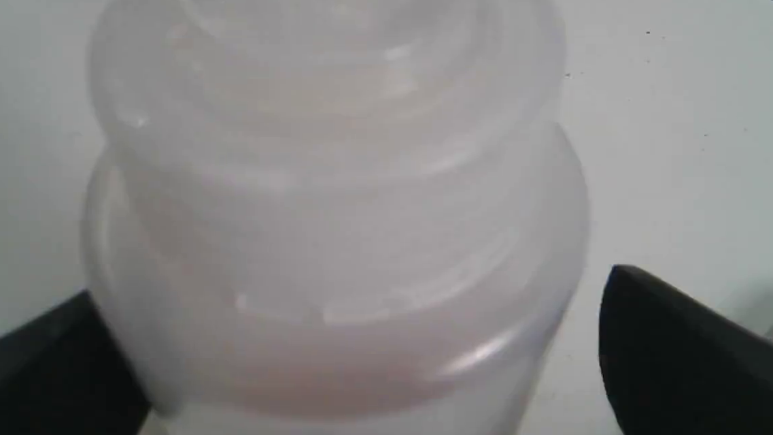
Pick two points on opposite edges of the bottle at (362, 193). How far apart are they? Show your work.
Real size ≈ 22.7 cm
Opposite edges: (88, 193), (587, 193)
Apparent size = 587 - 88 = 499 px
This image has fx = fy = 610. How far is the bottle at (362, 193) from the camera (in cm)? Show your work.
Depth = focal length * real size / apparent size = 610 * 22.7 / 499 = 27.7 cm
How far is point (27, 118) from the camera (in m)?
0.308
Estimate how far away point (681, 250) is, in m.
0.259
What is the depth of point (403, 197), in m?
0.269
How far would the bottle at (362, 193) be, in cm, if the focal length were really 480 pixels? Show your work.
Depth = focal length * real size / apparent size = 480 * 22.7 / 499 = 21.8 cm
